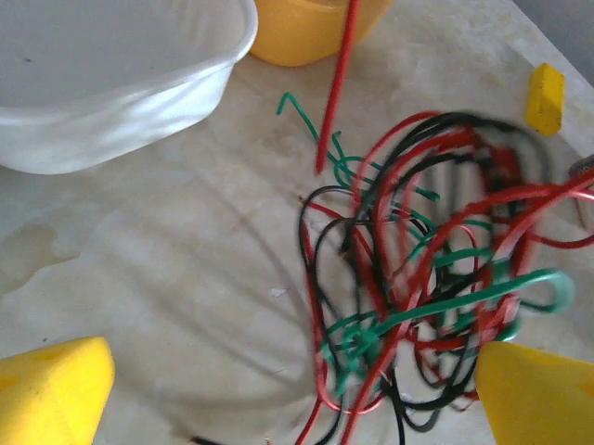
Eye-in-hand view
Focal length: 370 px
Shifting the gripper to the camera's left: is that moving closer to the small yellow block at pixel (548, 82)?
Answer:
no
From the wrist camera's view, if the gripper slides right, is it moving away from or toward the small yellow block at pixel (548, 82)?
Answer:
toward
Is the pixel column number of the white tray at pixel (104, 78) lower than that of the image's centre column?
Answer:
yes
